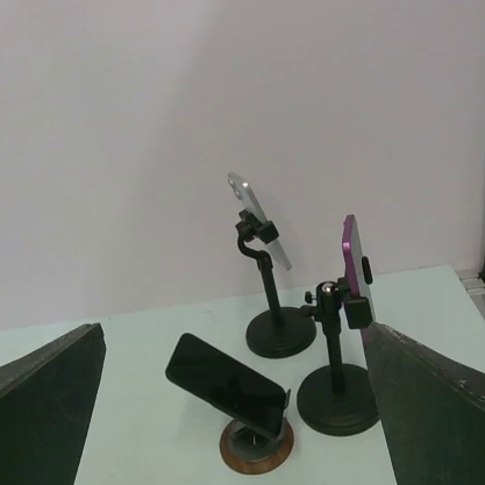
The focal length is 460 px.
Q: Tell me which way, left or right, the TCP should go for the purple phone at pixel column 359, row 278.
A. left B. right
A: B
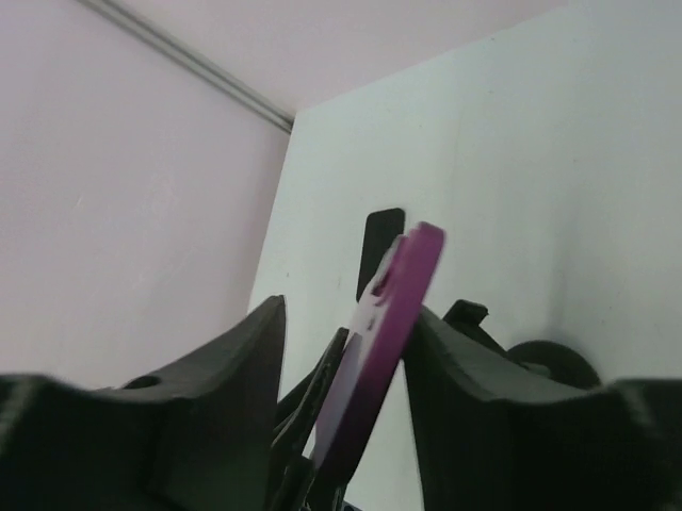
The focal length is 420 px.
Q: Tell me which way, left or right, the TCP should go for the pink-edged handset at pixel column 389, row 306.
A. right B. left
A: A
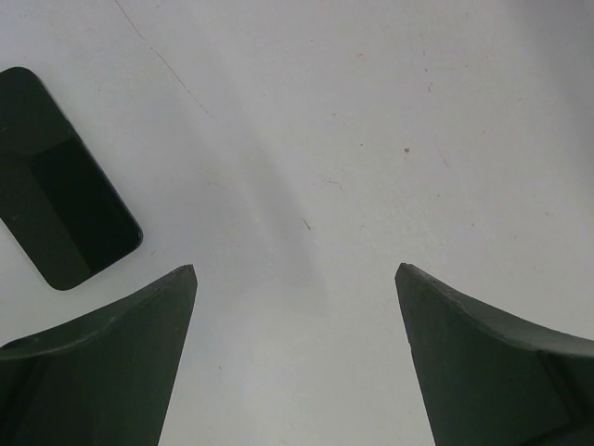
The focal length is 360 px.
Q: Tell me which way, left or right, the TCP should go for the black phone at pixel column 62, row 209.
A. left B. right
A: A
